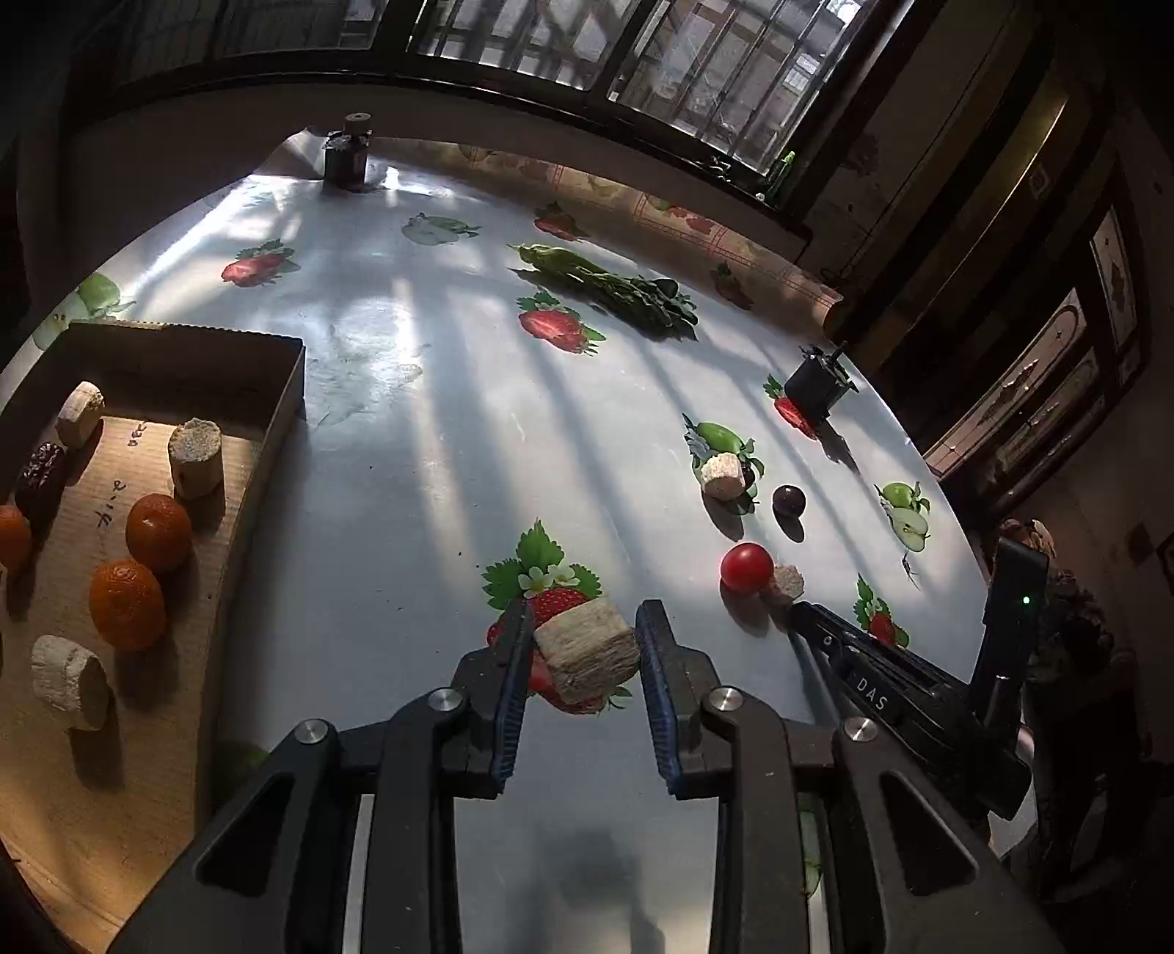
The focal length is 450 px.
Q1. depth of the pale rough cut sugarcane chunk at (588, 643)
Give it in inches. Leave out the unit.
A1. 4.2

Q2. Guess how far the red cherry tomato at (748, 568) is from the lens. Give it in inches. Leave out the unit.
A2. 9.3

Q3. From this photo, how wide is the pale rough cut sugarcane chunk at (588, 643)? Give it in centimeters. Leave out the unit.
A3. 2.2

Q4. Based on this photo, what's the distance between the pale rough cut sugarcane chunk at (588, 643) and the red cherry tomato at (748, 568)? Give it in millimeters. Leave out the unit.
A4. 157

